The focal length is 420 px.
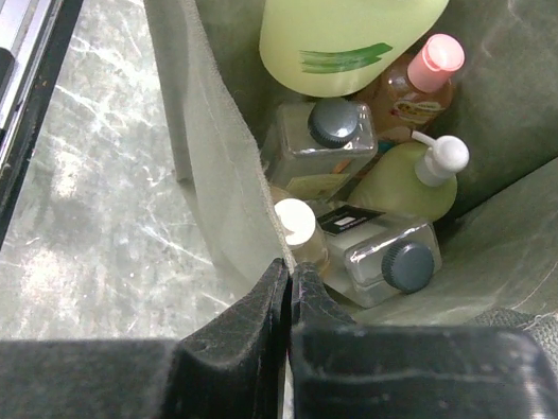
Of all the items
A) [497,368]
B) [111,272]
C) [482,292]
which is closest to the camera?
[497,368]

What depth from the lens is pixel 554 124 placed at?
0.261 metres

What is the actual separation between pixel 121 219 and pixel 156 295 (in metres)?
0.084

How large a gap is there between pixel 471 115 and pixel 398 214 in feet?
0.326

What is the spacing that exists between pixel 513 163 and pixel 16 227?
1.453ft

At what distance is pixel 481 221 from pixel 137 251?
0.317 metres

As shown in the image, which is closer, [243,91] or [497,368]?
[497,368]

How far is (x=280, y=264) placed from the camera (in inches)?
5.40

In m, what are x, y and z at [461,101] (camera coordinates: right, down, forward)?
(0.149, -0.088, 0.330)

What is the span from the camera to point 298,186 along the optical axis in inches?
13.51

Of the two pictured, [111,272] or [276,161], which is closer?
[276,161]

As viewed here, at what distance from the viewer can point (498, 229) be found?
0.905 feet

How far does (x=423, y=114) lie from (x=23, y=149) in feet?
1.270

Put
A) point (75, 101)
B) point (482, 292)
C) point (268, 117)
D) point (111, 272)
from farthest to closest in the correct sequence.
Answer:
point (75, 101) → point (111, 272) → point (268, 117) → point (482, 292)

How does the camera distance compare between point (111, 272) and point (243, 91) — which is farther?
point (111, 272)

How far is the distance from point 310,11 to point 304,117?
109mm

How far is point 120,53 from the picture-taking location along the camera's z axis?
1.552ft

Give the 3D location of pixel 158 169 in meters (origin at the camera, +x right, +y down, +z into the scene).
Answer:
(-0.125, -0.042, 0.446)

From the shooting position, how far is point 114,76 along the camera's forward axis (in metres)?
0.465

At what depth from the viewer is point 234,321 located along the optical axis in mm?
88

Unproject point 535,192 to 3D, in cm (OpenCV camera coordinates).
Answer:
(17.1, -1.1, 26.5)

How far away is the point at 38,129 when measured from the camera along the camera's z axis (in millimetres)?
442

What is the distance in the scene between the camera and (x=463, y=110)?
334 mm
